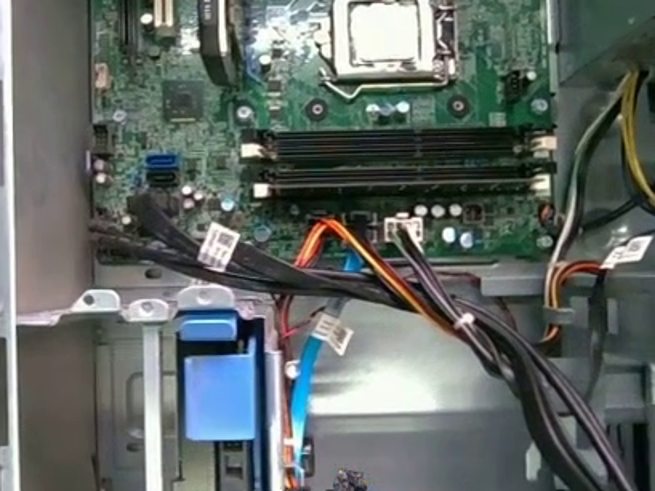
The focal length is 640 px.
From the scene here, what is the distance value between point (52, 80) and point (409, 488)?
277mm

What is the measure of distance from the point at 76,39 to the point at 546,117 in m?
0.248

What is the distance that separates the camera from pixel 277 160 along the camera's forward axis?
12.79 inches

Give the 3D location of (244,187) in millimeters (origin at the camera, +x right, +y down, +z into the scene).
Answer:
(-44, -30, 334)

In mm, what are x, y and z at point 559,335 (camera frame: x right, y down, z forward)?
(113, 44, 317)

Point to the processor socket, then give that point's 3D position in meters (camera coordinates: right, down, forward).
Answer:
[393, 35], at (0.034, -0.111, 0.340)

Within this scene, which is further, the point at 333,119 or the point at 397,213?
the point at 333,119

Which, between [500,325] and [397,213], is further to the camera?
[397,213]

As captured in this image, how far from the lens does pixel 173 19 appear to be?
1.078ft

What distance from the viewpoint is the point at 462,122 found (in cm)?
34.4

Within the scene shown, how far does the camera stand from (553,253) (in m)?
0.335

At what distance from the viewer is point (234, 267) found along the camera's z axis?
26.7cm

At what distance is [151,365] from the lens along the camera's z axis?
193mm

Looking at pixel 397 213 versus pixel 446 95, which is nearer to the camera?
pixel 397 213

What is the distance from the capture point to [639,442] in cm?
34.5

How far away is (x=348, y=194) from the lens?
0.330 metres

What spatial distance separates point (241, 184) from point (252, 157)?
2.0 cm

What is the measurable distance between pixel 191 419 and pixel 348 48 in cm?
22.3

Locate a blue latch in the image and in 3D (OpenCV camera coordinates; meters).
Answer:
(220, 387), at (-0.033, 0.044, 0.192)
